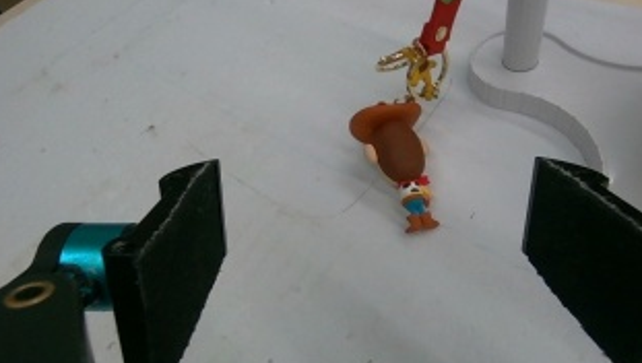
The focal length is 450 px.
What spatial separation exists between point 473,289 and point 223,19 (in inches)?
12.02

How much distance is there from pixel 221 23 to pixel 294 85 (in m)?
0.117

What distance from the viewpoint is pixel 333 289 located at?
0.714 feet

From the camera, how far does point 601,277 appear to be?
81mm

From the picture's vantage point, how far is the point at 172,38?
387mm

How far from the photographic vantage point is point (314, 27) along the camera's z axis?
0.349m

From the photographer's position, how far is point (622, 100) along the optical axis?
23.1 centimetres

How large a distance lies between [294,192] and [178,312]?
17.9 cm

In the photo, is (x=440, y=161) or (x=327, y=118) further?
(x=327, y=118)

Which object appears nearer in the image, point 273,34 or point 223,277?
point 223,277

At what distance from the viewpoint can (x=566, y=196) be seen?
0.090m

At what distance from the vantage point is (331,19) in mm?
351

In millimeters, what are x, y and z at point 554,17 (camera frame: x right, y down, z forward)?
(157, -111, 295)

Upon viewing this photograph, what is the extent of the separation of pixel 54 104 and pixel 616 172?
39.6 cm

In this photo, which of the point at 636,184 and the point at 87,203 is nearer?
the point at 636,184

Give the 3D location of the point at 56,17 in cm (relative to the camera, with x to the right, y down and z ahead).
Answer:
(-27.5, -17.2, 46.5)

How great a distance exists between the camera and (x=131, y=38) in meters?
0.403

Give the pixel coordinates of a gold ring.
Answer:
[418, 69]
